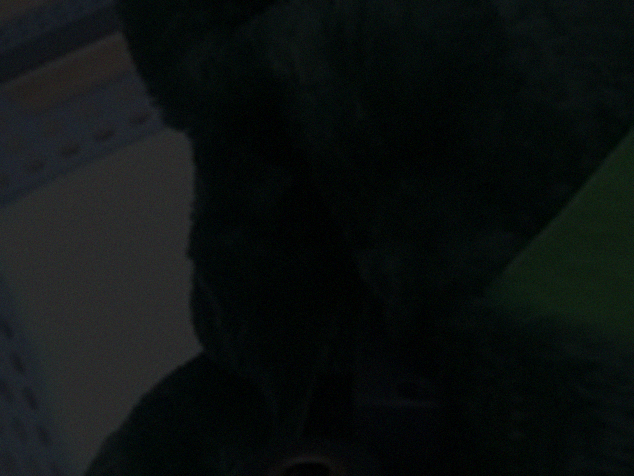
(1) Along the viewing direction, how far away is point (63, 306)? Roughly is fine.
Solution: approximately 36 centimetres
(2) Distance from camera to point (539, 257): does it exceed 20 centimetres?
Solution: no
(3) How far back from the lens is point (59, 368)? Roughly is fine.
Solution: approximately 36 centimetres
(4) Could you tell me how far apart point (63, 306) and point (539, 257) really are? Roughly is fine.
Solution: approximately 31 centimetres
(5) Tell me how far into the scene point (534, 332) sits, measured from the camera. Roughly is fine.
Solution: approximately 8 centimetres
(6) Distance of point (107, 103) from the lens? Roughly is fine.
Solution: approximately 36 centimetres
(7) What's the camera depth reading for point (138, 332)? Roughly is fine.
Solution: approximately 36 centimetres
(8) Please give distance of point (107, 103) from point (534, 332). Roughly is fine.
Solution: approximately 30 centimetres
